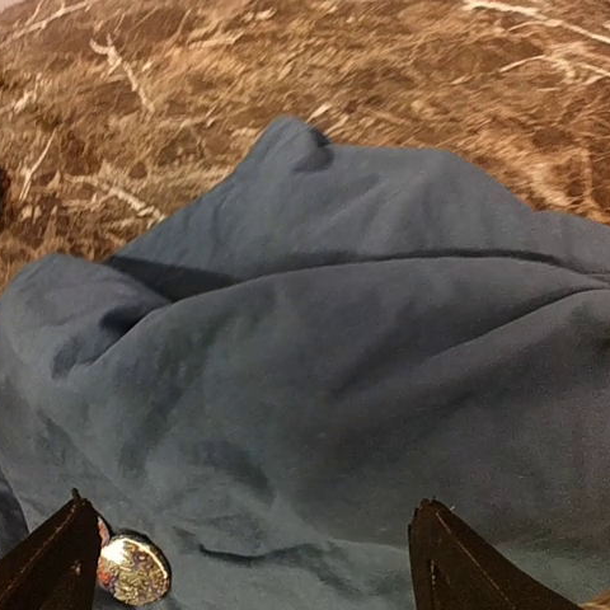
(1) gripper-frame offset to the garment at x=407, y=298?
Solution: right 0.062 meters, up 0.016 meters and forward 0.095 meters
